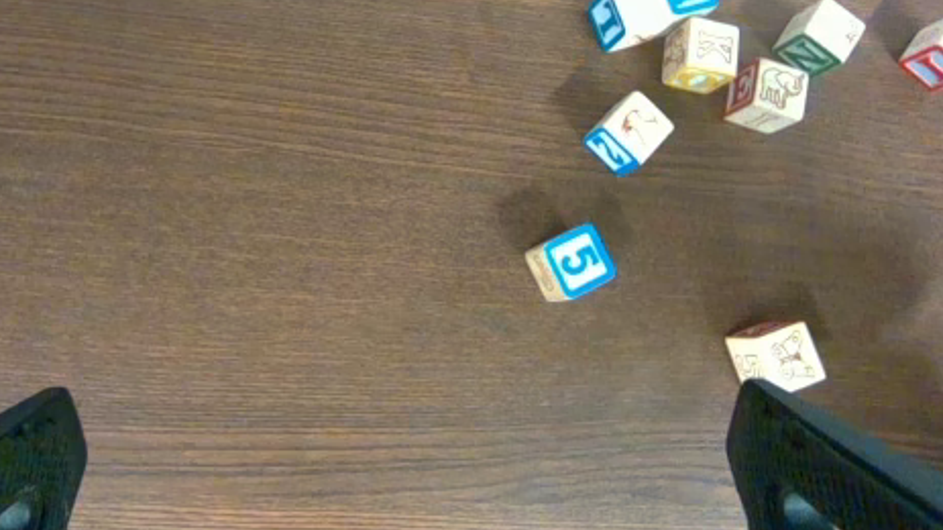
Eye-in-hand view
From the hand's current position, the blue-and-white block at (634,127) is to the right.
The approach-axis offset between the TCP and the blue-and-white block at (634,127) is 0.26 m.
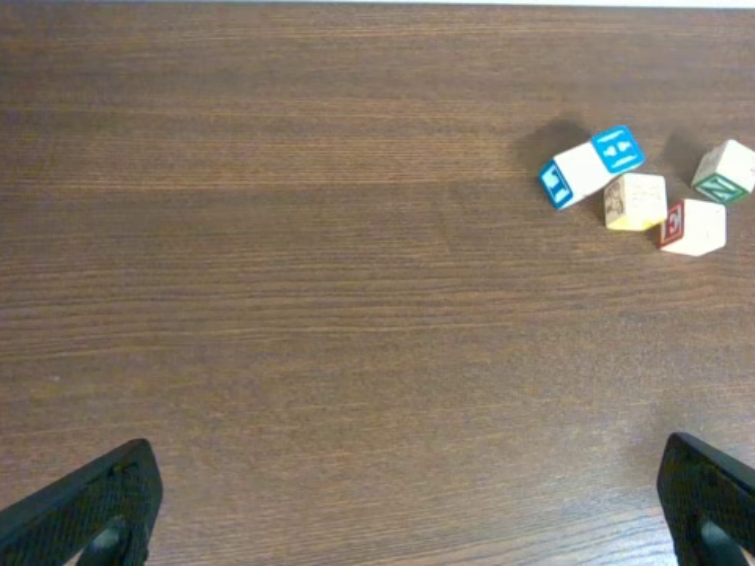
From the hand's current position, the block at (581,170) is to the right.
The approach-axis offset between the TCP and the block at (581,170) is 0.28 m.
